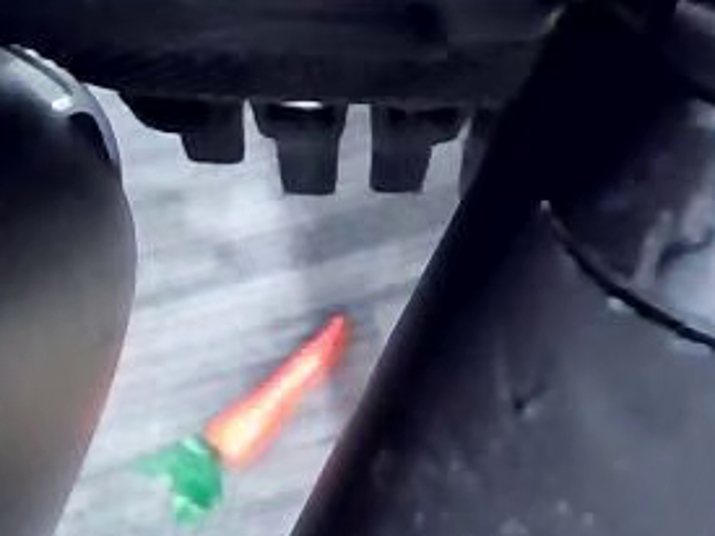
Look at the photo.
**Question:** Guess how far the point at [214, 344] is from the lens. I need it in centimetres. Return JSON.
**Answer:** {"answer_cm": 70.7}

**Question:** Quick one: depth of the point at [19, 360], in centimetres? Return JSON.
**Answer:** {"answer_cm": 9.7}

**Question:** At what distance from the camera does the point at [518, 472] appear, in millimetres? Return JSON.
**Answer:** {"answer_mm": 54}

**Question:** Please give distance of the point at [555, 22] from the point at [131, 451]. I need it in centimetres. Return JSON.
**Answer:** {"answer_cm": 72.0}

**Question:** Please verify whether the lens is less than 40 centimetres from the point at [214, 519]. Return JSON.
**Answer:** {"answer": false}

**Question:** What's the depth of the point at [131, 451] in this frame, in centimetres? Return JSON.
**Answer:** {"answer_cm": 71.4}

